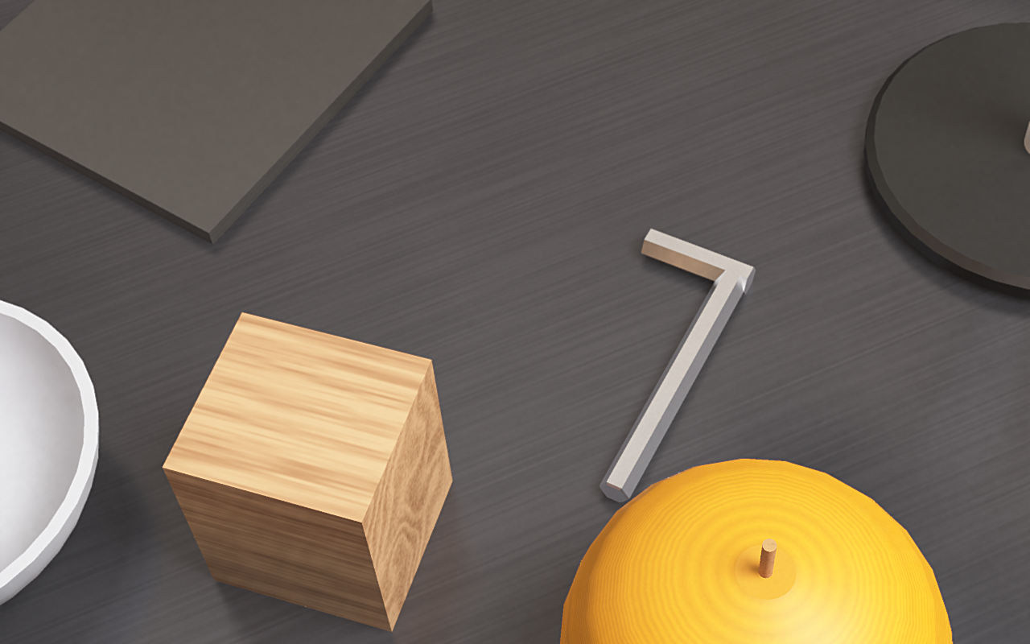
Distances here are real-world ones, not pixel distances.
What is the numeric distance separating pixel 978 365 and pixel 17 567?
22.5cm

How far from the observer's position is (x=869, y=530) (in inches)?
11.93

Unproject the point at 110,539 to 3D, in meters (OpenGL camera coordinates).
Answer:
(-0.093, -0.050, -0.383)

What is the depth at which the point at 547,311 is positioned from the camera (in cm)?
41.3

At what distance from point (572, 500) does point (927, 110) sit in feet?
0.47

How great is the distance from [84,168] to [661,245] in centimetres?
15.7

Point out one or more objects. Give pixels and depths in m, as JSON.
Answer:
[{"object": "block", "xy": [314, 469], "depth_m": 0.331}]

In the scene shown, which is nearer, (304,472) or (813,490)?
(813,490)

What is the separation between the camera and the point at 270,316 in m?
0.42

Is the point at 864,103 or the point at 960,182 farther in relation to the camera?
the point at 864,103

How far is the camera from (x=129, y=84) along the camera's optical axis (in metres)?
0.46

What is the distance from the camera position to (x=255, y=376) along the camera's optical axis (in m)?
0.34

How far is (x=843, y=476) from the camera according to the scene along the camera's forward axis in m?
0.38

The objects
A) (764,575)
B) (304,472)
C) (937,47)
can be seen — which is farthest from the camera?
(937,47)

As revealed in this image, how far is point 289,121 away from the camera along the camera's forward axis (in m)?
0.45

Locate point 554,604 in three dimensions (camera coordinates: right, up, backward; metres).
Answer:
(0.009, -0.063, -0.367)

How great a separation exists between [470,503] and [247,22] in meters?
0.17

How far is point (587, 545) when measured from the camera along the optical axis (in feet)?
1.23
